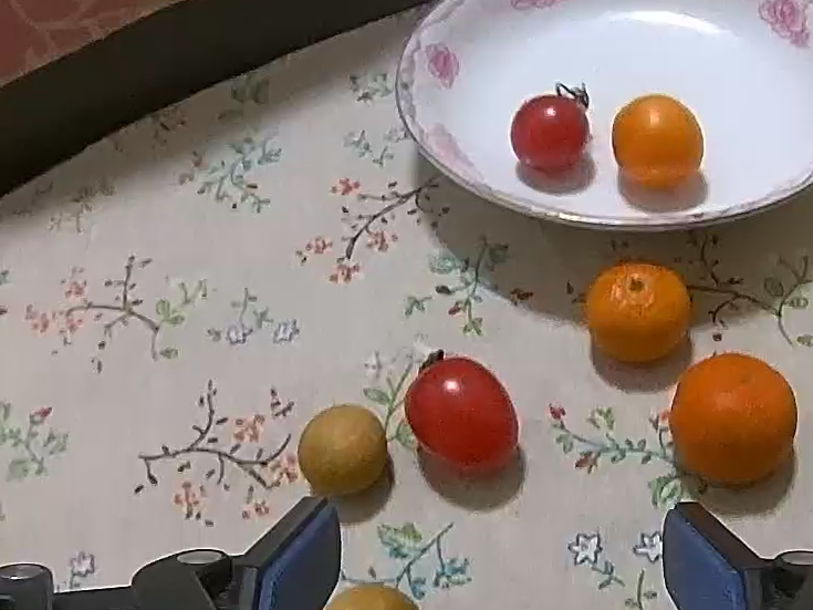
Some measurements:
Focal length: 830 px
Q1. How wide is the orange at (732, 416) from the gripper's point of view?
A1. around 35 mm

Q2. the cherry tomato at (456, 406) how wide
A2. around 35 mm

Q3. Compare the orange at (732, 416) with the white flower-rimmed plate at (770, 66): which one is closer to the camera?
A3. the orange

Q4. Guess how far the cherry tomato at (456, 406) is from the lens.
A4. around 228 mm

